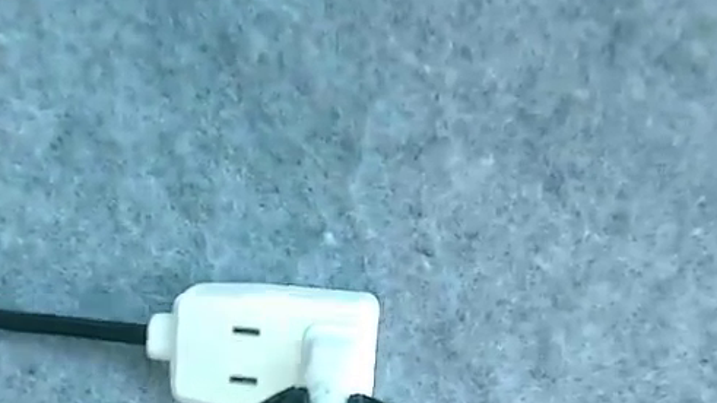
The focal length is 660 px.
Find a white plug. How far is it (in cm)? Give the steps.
Position in the image: (234, 340)
Endpoints: (146, 348), (376, 348)
Span in the image = 376 - 146 = 230 px
True span ≈ 5.8 cm
Depth = focal length · true span / span in the image = 660 · 5.8 / 230 = 16.6 cm
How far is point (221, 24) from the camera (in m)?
0.164
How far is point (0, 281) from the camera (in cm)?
17.2
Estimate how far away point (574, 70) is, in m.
0.168
